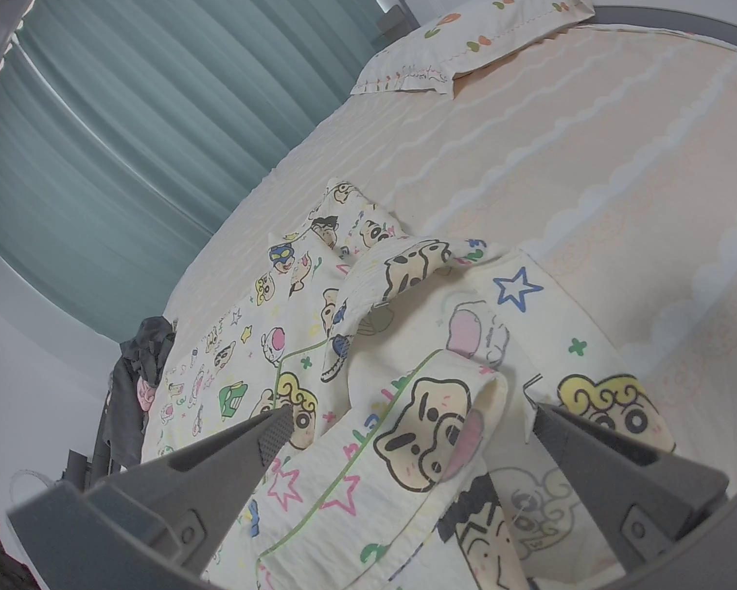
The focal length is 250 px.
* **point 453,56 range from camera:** 27 cm
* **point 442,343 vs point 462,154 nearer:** point 442,343
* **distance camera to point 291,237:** 34 cm
